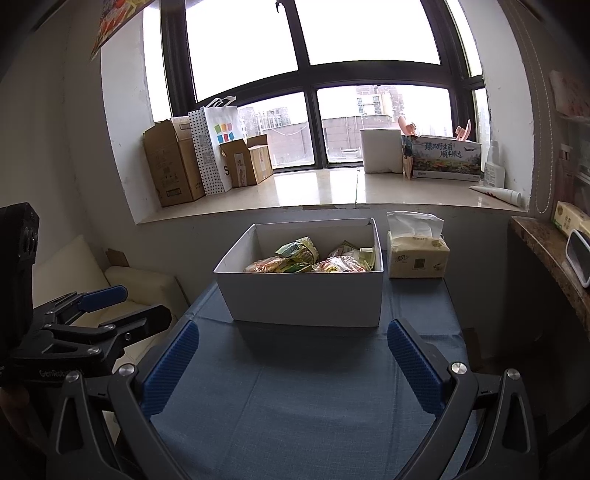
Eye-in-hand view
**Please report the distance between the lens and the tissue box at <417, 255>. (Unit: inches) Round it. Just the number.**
17

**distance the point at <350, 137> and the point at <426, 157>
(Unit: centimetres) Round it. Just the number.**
42

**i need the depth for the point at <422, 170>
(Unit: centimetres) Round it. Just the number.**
69

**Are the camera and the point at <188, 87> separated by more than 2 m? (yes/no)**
No.

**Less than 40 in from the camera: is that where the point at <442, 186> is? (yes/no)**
Yes.

